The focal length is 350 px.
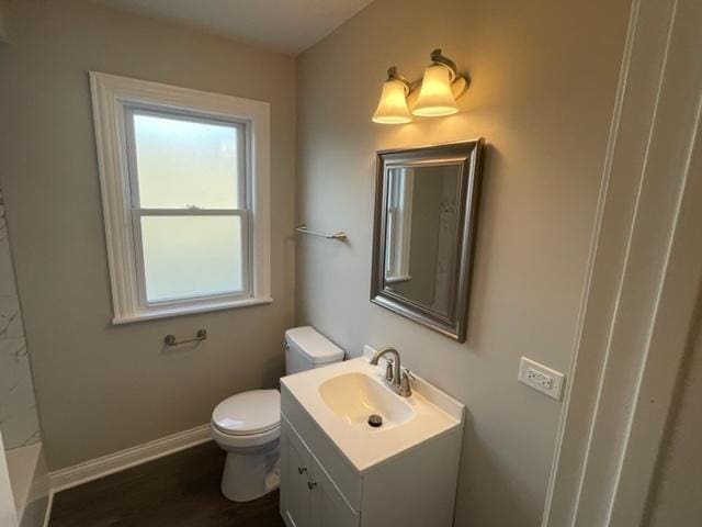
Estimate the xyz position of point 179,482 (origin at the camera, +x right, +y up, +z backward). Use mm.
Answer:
(-983, -1253, -2010)

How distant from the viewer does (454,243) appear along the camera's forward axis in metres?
1.32

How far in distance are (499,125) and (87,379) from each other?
236 centimetres

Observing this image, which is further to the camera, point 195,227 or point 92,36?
point 195,227

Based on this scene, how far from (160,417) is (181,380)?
252mm

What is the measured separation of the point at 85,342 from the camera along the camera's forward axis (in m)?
1.90

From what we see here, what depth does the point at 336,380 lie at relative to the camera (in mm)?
1633

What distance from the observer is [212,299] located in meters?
2.29

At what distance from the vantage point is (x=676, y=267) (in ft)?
1.12

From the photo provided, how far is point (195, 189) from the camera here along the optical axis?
216 cm

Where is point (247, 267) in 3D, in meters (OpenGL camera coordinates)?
(-0.71, -0.03, -2.40)

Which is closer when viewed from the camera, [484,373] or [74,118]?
[484,373]

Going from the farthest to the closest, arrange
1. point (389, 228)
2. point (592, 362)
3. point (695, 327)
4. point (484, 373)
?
1. point (389, 228)
2. point (484, 373)
3. point (592, 362)
4. point (695, 327)

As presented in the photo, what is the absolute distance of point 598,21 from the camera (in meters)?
0.89

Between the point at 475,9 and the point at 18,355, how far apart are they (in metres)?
2.51

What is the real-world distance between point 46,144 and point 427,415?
2122 millimetres

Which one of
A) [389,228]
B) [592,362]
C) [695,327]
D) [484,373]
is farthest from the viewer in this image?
[389,228]

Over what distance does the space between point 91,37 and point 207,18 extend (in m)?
0.55

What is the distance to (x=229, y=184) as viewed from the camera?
2.27m

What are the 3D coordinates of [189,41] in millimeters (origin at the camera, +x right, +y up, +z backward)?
(-884, 1213, -1918)

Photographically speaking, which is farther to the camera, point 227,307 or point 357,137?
point 227,307

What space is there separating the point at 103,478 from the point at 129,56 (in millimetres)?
2317

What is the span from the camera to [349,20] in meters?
1.77
